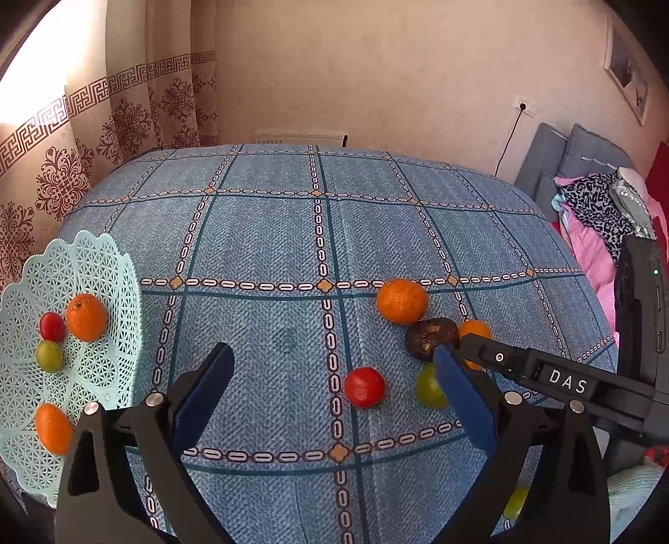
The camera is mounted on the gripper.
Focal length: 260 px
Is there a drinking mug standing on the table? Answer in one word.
No
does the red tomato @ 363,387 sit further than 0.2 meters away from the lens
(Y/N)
N
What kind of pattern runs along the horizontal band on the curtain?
A Greek key pattern
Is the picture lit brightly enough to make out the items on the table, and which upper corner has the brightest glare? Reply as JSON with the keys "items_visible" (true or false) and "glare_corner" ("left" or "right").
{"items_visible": true, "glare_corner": "left"}
